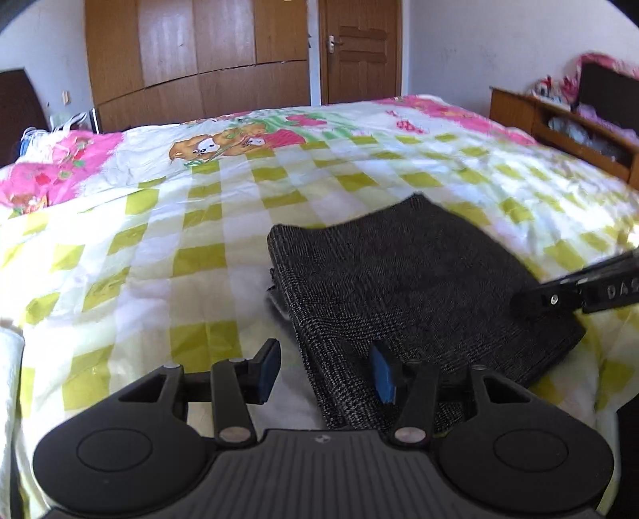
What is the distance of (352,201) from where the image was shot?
0.369 metres

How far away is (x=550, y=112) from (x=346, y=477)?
1.864 metres

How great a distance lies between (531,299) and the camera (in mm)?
169

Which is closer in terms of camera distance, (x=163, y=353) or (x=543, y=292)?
(x=543, y=292)

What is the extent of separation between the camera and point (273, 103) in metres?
2.014

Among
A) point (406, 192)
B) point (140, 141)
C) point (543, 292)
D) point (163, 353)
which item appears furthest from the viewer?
point (140, 141)

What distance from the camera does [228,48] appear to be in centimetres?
161.6

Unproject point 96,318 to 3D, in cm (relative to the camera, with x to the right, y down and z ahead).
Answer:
(-21.1, 4.0, 21.8)

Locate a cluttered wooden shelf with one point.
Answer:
[559, 128]

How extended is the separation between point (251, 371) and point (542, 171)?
72.7cm

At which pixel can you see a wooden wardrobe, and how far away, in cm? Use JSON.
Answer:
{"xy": [200, 60], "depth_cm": 160.4}

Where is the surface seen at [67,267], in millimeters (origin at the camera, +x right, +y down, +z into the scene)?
(-344, -11, 294)

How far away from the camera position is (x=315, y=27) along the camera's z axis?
82.59 inches

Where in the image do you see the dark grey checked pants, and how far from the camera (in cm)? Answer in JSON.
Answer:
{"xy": [407, 288], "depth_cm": 20.4}

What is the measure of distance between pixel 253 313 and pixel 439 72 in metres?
3.068

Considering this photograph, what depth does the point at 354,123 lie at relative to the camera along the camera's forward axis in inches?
28.68

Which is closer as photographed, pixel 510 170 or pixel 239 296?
pixel 239 296

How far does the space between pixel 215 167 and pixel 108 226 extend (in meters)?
0.242

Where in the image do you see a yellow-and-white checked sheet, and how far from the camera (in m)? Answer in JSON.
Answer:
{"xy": [192, 256], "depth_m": 0.286}

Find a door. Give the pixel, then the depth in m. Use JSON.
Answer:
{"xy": [362, 48], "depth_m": 2.360}

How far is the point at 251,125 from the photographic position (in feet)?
2.524

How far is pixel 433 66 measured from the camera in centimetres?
227.1
